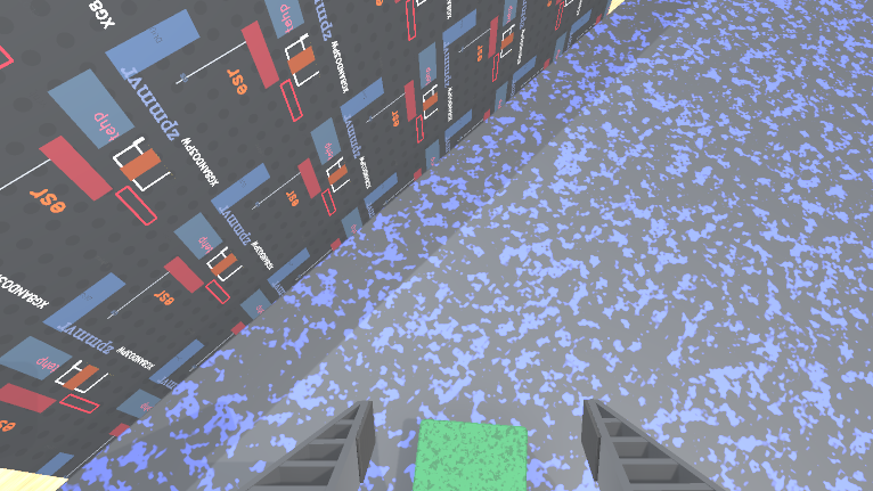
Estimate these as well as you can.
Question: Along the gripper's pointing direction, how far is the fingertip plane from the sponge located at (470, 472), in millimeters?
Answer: about 120 millimeters

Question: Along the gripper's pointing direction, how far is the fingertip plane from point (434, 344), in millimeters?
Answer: about 207 millimeters

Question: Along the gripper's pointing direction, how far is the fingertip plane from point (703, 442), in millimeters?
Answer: about 162 millimeters

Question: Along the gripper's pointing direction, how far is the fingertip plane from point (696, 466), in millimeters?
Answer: about 150 millimeters

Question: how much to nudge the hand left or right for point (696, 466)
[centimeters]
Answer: 15.1 centimeters right

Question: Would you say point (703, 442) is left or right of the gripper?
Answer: right

